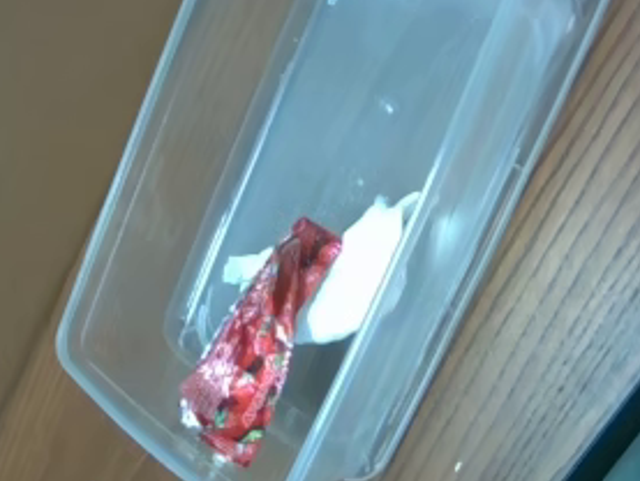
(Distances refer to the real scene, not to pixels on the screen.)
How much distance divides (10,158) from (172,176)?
5.12 inches

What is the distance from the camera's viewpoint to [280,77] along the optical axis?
0.495m

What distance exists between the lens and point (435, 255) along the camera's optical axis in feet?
1.272

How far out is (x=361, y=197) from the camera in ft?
1.500

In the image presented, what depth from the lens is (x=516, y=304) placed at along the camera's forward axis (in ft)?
1.331

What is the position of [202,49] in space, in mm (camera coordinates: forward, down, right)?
(438, -112, -70)

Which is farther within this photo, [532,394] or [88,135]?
[88,135]

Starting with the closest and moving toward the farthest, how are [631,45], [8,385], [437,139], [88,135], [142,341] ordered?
[631,45] → [437,139] → [142,341] → [88,135] → [8,385]

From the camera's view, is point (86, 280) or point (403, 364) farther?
point (86, 280)

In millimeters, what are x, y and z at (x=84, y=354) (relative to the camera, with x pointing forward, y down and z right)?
(435, 68, -140)

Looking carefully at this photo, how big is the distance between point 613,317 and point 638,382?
3.5 centimetres

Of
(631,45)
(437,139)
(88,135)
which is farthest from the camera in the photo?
(88,135)

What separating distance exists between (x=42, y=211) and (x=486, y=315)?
33.2 centimetres

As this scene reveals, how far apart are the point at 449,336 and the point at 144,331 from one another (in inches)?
7.90

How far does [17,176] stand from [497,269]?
13.03 inches

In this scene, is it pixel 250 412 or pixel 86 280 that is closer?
pixel 250 412

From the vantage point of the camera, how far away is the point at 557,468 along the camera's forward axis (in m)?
0.386

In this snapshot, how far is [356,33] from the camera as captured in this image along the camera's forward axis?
471 millimetres

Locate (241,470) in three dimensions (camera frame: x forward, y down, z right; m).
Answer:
(0.387, 0.120, -0.041)

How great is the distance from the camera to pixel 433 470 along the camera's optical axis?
41.9 cm

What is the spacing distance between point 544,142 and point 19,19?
323 mm

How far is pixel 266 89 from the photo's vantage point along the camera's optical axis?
0.495 meters

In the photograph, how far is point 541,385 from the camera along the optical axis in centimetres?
39.5
